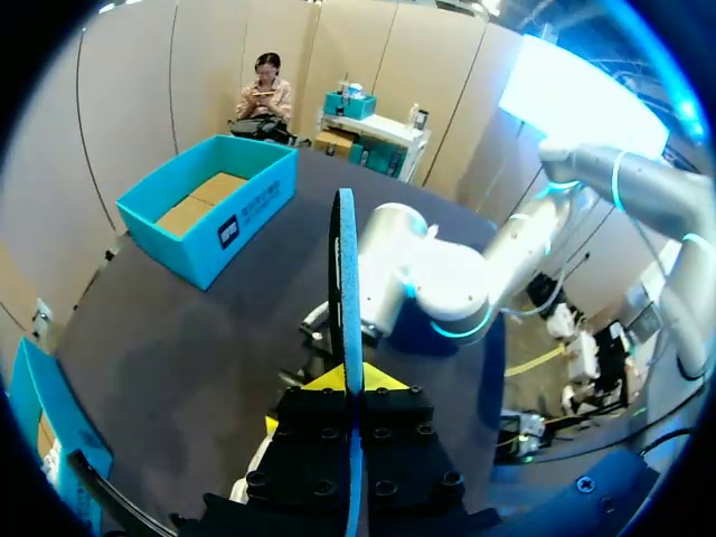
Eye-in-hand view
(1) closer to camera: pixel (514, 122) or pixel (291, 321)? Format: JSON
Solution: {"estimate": "pixel (291, 321)"}
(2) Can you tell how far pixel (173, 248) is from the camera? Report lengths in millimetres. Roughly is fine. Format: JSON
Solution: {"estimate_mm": 310}
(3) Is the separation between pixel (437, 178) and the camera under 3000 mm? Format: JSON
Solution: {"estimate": true}
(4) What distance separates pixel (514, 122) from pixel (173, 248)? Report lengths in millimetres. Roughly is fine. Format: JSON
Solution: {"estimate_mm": 2082}
